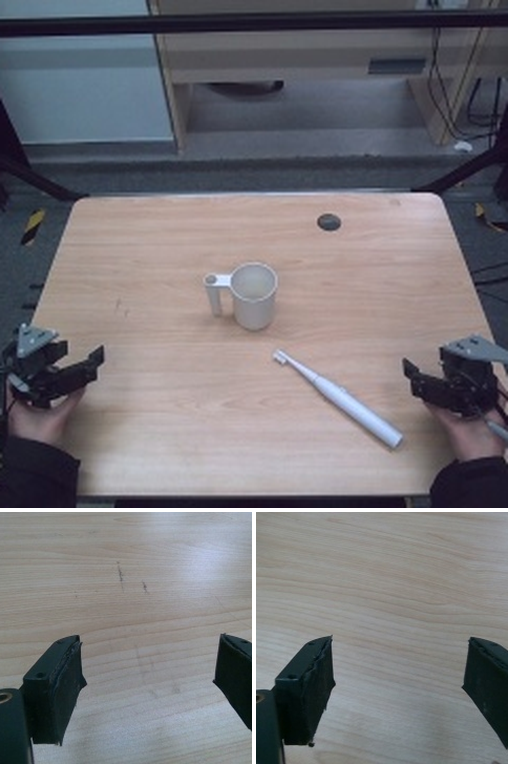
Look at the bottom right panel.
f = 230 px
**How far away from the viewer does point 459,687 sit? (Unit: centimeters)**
15 centimeters

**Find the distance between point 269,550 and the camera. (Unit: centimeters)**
23 centimeters

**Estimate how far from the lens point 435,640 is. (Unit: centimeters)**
17 centimeters

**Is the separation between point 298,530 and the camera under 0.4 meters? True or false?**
true

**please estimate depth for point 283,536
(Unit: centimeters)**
24 centimeters

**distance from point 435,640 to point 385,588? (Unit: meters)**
0.06 meters

